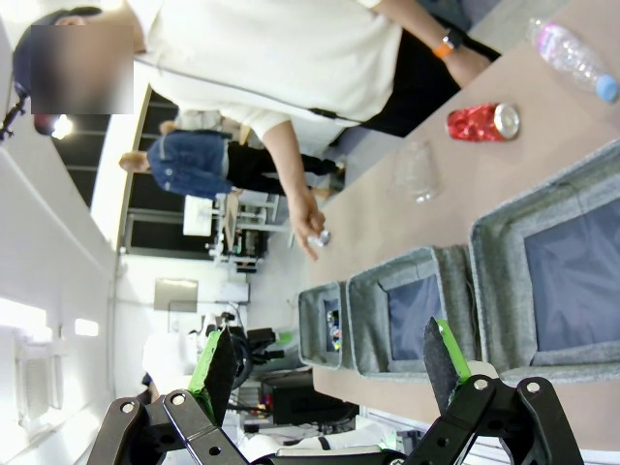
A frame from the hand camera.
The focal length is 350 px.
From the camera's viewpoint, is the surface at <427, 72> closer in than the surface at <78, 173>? yes
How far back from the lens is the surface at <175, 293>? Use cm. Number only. 547
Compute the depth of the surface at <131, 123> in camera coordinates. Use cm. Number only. 504
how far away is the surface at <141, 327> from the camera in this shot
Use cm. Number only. 508
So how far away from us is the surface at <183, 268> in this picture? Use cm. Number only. 563
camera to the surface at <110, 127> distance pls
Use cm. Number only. 497
